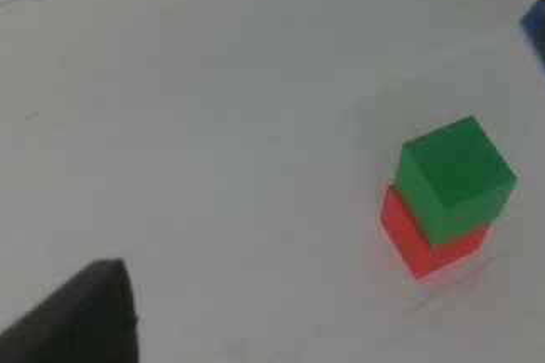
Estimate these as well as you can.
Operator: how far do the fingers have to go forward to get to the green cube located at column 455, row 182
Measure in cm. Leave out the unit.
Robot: 28.7
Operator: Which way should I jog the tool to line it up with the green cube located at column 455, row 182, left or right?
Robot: right
